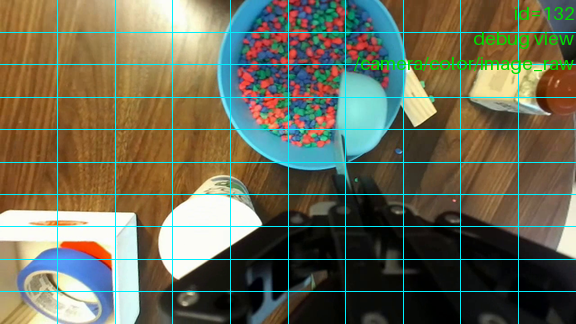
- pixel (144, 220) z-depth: 14.9 in
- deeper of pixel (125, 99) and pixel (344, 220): pixel (125, 99)
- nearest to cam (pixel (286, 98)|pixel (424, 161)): pixel (286, 98)
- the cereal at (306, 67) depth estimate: 13.1 in
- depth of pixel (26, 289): 13.5 in
